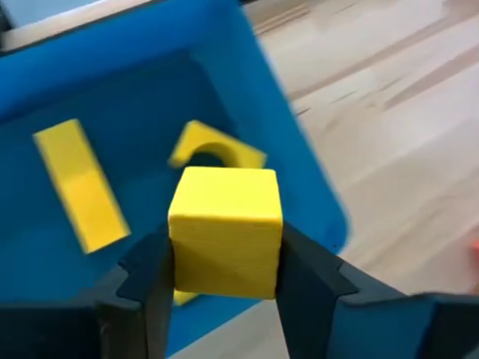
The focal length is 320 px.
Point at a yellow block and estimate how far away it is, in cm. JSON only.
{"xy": [225, 219], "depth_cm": 8.5}
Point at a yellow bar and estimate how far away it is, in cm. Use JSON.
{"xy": [75, 184], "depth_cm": 22.1}
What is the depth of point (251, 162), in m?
0.234
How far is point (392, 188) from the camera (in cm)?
29.0
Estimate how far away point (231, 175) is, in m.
0.103
